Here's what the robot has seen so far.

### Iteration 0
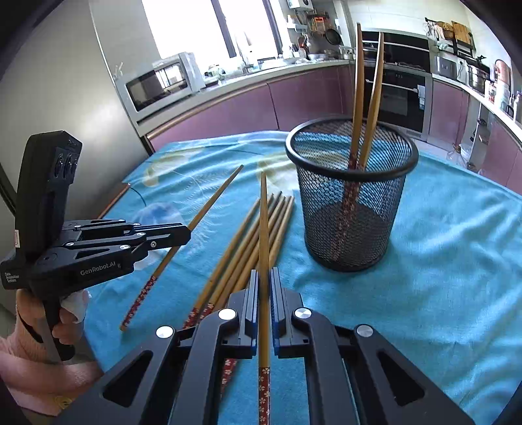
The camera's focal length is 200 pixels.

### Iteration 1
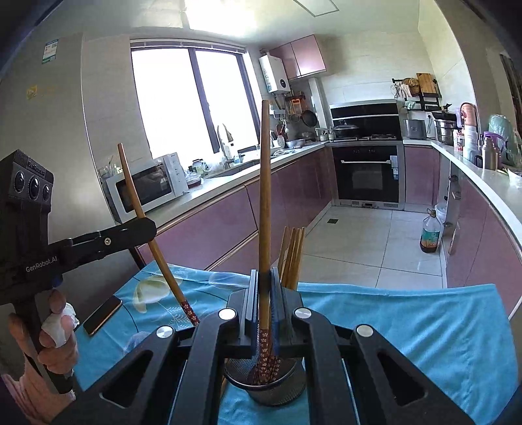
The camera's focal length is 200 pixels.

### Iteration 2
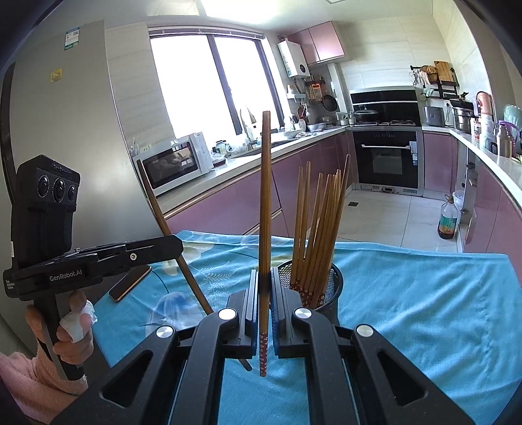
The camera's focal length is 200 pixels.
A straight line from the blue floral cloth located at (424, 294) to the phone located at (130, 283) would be 64.9 cm long.
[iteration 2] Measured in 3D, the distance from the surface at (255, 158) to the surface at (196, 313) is 99.5 cm.
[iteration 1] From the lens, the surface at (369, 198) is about 204.6 cm away.
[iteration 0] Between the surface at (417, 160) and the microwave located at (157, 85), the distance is 101.5 cm.
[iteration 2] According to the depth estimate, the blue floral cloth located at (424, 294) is 21.6 cm from the camera.
